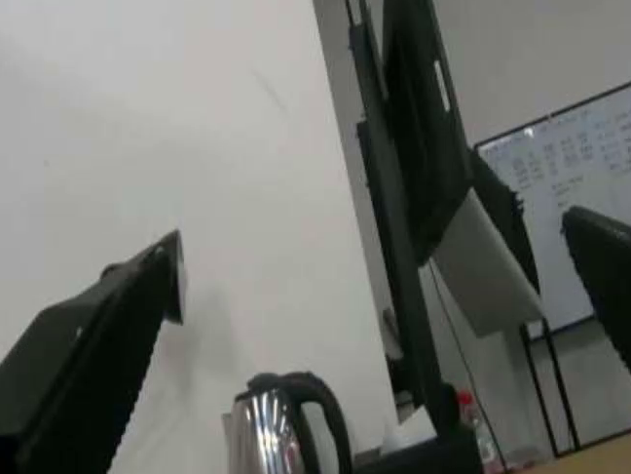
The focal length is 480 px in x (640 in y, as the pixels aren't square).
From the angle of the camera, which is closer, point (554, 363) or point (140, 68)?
point (140, 68)

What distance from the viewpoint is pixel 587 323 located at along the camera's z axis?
276.3cm

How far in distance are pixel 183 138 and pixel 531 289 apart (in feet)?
4.736

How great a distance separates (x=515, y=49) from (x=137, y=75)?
259.7cm

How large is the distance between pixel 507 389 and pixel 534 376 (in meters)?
0.161

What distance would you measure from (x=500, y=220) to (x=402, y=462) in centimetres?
138.7

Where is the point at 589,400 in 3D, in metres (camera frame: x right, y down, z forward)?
(1.594, 0.709, 2.745)

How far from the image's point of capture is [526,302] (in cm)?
189.0

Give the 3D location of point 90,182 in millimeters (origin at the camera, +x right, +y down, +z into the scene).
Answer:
(-519, -94, 1094)

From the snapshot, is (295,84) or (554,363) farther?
(554,363)

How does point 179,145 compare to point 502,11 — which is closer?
point 179,145

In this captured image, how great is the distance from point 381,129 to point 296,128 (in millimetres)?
230

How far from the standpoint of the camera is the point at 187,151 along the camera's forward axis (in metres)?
1.066

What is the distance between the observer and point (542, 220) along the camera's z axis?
2.796 m

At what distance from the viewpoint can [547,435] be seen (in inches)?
105.08

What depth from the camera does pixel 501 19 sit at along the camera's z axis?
9.829 feet

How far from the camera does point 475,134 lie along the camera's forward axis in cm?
294.1

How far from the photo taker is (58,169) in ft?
3.634

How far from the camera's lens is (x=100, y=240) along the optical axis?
42.47 inches

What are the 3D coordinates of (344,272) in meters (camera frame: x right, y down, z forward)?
(0.062, 0.055, 0.997)

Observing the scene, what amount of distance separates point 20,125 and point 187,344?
1.906ft
